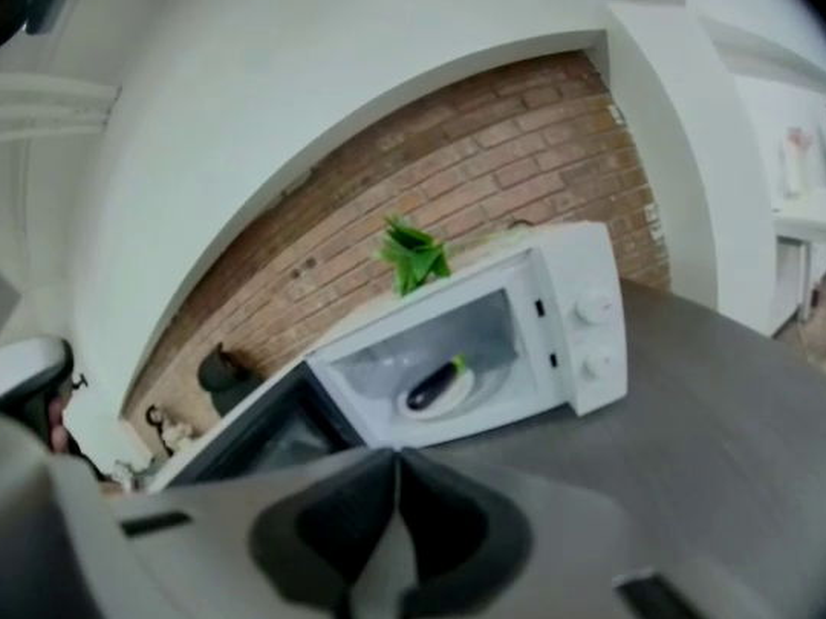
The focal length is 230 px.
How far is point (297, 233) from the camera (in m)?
0.65
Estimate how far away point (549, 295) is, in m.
0.23
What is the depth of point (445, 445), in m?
0.37
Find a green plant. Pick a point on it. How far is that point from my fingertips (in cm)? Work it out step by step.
Where the fingertips would meet: at (381, 447), depth ≈ 10.7 cm
Green plant: at (413, 256), depth ≈ 31.1 cm
Forward = object depth - fingertip depth = 31.1 - 10.7 = 20.4 cm
Right of the fingertips ≈ 3.2 cm
Down from the fingertips ≈ -16.9 cm
Straight-line distance = √(forward² + right² + down²) = √(20.4² + 3.2² + (-16.9)²) = 26.7 cm
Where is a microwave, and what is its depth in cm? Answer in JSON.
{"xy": [589, 333], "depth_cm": 21.6}
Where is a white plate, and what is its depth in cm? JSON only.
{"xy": [448, 399], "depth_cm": 39.4}
